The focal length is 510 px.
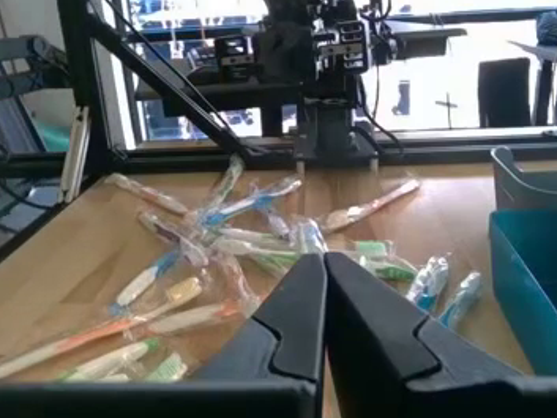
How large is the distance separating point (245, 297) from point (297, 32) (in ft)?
0.990

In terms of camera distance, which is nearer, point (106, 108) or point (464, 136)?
point (106, 108)

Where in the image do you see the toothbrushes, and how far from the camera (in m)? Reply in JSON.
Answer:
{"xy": [226, 254], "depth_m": 0.494}

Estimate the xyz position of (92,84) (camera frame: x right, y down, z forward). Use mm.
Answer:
(-269, -180, 730)

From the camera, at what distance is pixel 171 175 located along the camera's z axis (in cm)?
76.2

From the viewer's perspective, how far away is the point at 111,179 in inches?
29.21

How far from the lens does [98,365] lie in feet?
1.195

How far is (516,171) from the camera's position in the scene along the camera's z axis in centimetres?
53.8

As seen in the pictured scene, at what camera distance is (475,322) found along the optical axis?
0.395 metres

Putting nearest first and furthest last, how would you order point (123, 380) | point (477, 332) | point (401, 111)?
point (123, 380) < point (477, 332) < point (401, 111)

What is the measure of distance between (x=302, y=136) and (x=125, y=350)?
494 mm

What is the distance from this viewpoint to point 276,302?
8.0 cm

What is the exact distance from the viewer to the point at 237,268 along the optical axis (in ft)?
1.532

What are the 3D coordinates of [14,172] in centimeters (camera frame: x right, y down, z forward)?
(-42.6, -5.9, 82.4)

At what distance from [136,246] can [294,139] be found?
0.357 metres

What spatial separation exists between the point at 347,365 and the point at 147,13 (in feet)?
12.720

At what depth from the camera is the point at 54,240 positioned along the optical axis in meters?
0.569

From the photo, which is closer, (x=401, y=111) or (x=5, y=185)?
(x=5, y=185)
